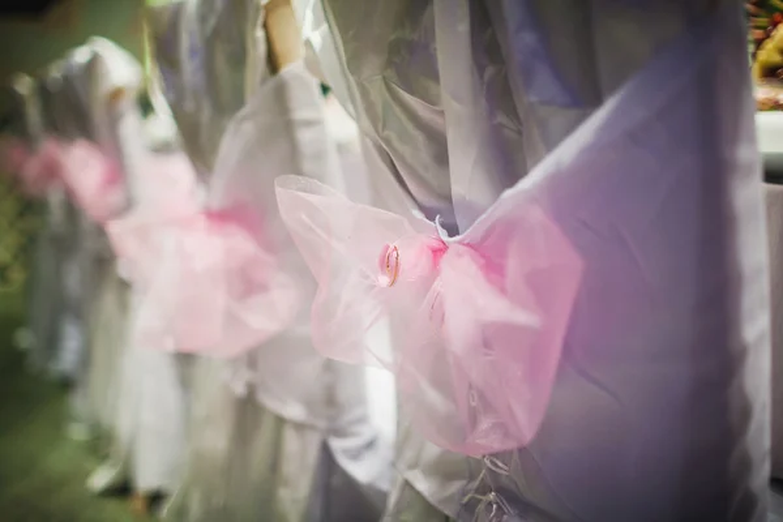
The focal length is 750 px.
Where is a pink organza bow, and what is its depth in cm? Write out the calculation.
Position in the image: (441, 309)
Edge pixels: (277, 192), (551, 383)
Size in the image = √((551 − 277)² + (383 − 192)²) = 334 px
Actual size ≈ 27.0 cm
Depth = focal length × actual size ÷ size in the image = 750 × 27.0 ÷ 334 = 60.6 cm
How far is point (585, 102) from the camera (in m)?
0.540
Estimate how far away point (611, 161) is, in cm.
51.6
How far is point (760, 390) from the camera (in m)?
0.529
